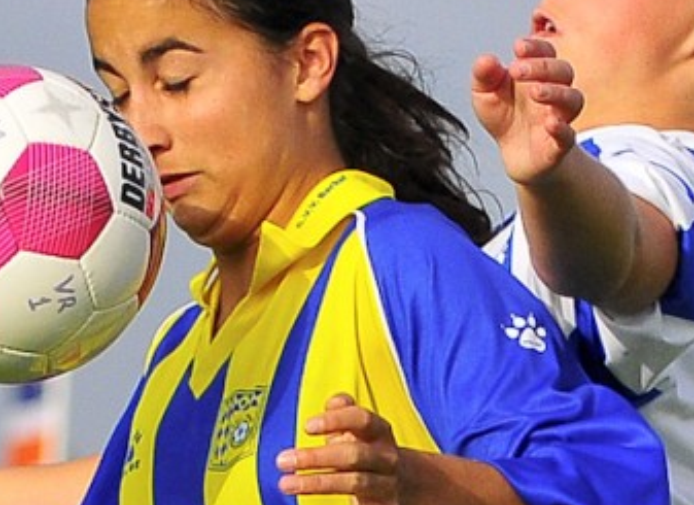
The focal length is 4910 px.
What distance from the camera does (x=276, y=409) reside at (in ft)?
21.0

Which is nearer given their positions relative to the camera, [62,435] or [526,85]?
[526,85]

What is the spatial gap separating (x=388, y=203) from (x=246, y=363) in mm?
330

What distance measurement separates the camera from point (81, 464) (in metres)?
8.05

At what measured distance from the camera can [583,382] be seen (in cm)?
601

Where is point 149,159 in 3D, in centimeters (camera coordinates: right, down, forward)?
(-27, -12, 659)

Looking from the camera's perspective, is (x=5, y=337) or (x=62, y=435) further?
(x=62, y=435)

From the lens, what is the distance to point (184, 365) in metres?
7.29

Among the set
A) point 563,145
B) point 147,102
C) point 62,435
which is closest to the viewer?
point 563,145

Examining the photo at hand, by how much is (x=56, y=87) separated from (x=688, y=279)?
3.29 feet

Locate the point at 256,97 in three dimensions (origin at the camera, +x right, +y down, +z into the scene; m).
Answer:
(-0.12, -0.21, 6.72)

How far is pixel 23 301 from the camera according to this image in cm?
648

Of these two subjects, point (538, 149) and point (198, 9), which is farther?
point (198, 9)

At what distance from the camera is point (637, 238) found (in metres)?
5.93

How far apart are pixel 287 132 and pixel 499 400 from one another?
104 centimetres

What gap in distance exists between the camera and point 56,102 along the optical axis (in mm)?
6557

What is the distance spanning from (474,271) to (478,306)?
136mm

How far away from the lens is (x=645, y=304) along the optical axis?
607 cm

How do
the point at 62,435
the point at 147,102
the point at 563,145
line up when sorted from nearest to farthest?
the point at 563,145 → the point at 147,102 → the point at 62,435

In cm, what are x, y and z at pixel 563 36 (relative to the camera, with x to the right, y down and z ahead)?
(31, -31, 695)

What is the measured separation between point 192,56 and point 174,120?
0.30 feet

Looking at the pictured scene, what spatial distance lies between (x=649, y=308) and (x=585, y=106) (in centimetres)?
93

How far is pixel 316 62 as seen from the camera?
6.94 m
